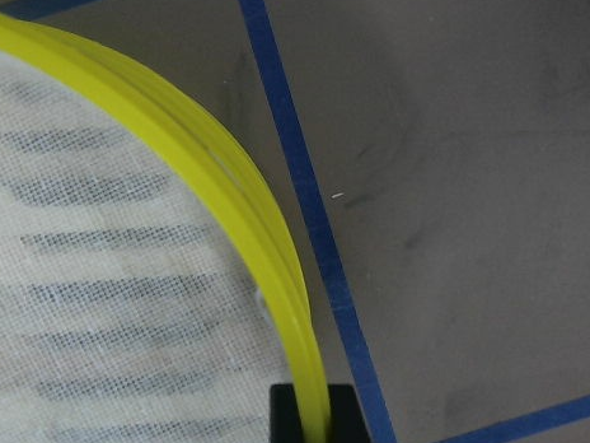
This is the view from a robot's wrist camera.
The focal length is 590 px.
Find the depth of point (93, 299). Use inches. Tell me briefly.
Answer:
I'd say 6.3 in.
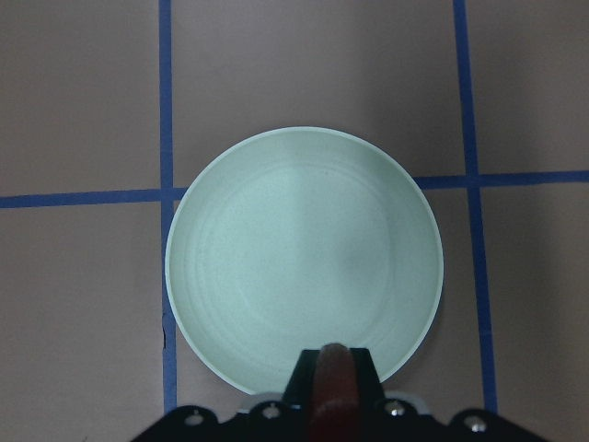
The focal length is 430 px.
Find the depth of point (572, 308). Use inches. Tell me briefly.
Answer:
I'd say 12.9 in.
